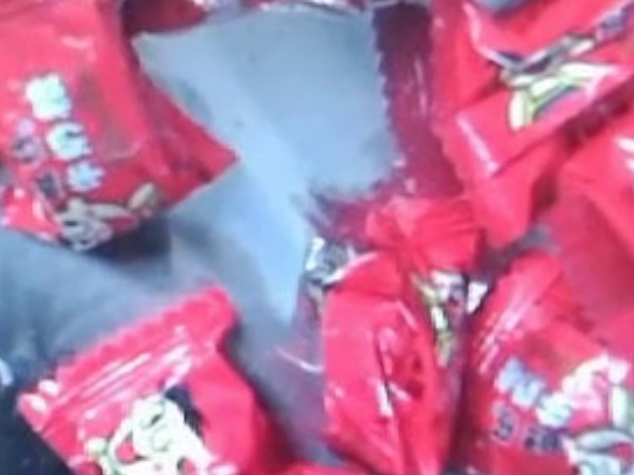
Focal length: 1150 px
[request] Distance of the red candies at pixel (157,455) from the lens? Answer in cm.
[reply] 13.5 centimeters
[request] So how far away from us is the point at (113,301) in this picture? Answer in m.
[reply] 0.143 meters
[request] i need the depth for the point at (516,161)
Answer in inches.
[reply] 5.4 inches
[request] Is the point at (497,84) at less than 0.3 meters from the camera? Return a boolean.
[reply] True
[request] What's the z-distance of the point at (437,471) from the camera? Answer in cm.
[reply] 12.9 centimeters
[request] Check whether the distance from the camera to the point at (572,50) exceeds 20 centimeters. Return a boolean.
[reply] False
